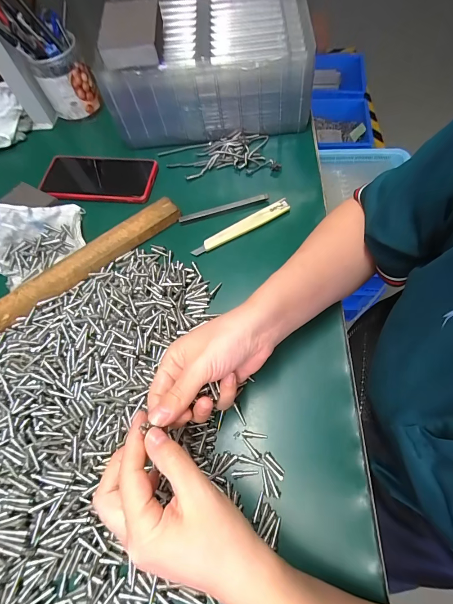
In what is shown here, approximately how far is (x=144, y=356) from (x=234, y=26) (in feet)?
1.421

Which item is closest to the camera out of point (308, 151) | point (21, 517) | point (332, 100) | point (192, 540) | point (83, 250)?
point (192, 540)

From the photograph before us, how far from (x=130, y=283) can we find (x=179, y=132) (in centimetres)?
24.7

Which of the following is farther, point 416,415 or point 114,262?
point 114,262

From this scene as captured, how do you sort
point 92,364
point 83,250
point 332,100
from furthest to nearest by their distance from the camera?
point 332,100
point 83,250
point 92,364

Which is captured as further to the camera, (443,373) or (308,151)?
(308,151)

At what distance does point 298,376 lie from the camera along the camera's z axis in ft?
1.035

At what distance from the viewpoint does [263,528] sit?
0.249 meters

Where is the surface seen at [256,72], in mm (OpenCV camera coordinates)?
(39, -282, 405)

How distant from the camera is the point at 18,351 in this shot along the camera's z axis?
354 mm

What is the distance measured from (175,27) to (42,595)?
0.644m

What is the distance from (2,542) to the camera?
25.4 cm

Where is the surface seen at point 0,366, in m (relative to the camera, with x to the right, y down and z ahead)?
(-0.245, 0.073, 0.348)

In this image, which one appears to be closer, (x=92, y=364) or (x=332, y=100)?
(x=92, y=364)

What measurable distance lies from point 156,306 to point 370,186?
0.260m

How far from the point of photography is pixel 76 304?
0.378 m

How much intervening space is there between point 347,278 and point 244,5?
16.16 inches

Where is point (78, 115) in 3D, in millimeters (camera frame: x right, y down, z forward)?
(-233, -291, 533)

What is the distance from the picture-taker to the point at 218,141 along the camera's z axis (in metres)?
0.480

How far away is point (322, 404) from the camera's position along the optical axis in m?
0.299

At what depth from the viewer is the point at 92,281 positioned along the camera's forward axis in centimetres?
39.3

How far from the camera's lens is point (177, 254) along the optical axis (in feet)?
1.327

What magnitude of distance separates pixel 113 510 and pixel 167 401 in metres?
0.076
